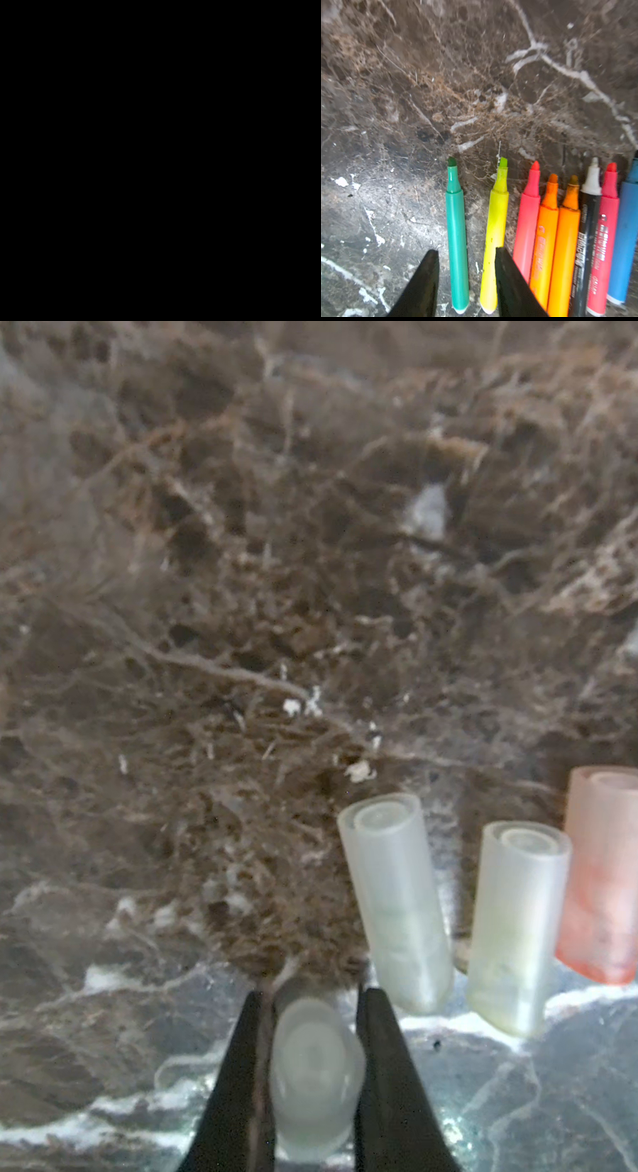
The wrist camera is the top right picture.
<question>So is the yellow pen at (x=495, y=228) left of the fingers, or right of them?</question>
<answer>right</answer>
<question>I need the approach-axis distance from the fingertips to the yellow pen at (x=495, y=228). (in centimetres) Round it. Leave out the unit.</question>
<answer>4</answer>
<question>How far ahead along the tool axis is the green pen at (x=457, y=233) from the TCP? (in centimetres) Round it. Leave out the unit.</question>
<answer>4</answer>
